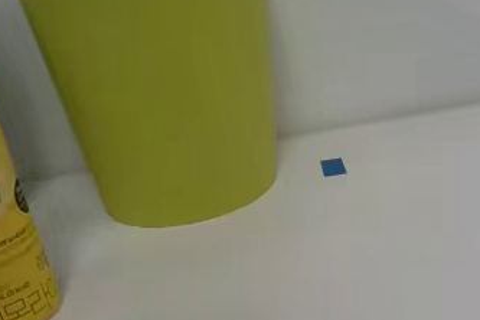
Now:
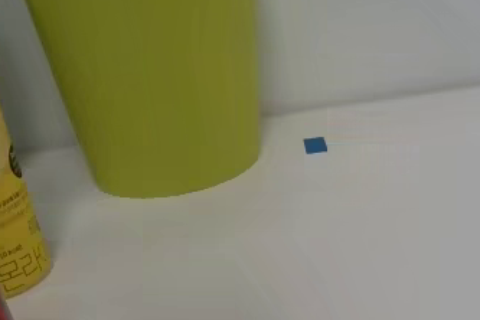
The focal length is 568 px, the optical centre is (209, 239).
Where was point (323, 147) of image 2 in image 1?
[341, 168]
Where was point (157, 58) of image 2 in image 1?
[167, 84]
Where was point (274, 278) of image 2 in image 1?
[294, 314]
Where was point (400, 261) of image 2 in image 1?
[428, 294]
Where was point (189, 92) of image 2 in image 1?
[201, 118]
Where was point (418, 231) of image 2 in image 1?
[447, 259]
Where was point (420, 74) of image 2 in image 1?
[439, 90]
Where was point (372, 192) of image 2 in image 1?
[395, 217]
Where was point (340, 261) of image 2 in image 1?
[365, 294]
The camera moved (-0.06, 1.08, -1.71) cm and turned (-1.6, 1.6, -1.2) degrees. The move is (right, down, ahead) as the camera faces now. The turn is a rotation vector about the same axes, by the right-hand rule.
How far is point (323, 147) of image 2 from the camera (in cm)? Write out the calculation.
In image 1: (341, 168)
Lens distortion: small
Corrected for the turn = (341, 168) rotated by (1.6, -1.6, 1.2) degrees = (326, 155)
Parallax in y = 155 − 147 = 8 px, too small to triangulate
Estimated depth ≈ 50.1 cm
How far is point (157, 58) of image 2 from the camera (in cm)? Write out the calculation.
In image 1: (167, 84)
Lens distortion: small
Corrected for the turn = (167, 84) rotated by (1.6, -1.6, 1.2) degrees = (154, 65)
Parallax in y = 65 − 58 = 7 px, too small to triangulate
Estimated depth ≈ 40.5 cm
